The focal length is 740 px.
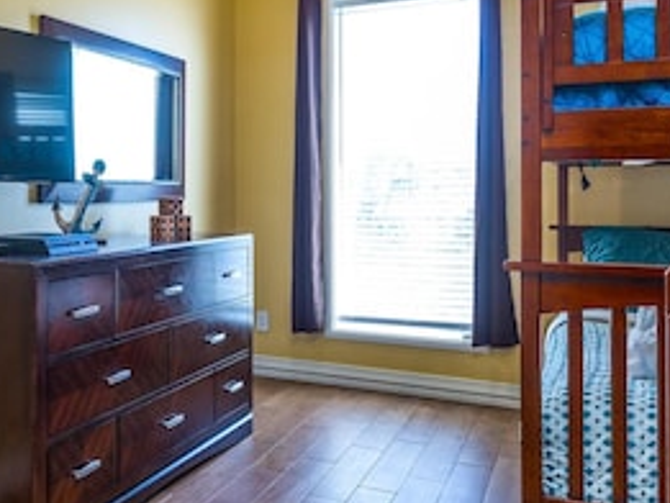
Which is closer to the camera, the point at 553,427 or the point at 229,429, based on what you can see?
the point at 553,427

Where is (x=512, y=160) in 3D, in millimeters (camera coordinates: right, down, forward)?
(884, -480, 4013)

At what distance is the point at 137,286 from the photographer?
2.51 meters

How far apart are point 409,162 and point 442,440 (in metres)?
1.55

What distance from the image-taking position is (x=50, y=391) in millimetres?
2085

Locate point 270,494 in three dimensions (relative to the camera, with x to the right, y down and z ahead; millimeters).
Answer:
(-257, 903, 2780)

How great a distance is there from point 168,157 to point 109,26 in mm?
774

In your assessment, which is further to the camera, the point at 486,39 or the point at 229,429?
the point at 486,39

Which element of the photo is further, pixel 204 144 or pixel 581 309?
pixel 204 144

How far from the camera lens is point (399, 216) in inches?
169

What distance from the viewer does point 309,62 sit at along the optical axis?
13.9ft

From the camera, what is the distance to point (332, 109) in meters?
4.33

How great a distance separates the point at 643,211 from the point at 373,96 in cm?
150

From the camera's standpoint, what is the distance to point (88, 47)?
3.00 meters

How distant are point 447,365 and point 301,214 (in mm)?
1159

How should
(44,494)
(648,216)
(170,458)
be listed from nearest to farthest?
(44,494) → (170,458) → (648,216)

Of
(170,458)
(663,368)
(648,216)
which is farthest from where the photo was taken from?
(648,216)

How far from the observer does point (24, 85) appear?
2.33m

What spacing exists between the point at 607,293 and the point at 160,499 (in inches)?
66.1

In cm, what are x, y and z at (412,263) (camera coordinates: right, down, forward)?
(40, 6, 429)

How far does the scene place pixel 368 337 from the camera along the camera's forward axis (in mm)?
4320

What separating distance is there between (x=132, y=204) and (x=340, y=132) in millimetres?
1436

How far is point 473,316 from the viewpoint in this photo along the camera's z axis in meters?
4.04
